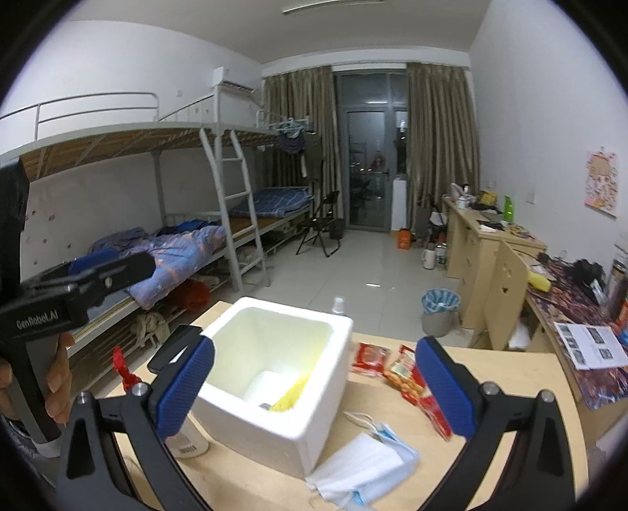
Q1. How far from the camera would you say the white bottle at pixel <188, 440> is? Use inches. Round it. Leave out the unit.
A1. 9

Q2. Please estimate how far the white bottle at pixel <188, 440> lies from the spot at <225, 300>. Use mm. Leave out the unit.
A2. 1916

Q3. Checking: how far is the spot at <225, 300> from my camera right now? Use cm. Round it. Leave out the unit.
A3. 204

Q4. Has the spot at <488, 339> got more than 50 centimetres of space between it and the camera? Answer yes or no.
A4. Yes

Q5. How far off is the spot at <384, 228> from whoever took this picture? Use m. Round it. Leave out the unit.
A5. 3.69

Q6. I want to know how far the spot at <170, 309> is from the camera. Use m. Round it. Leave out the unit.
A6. 1.64

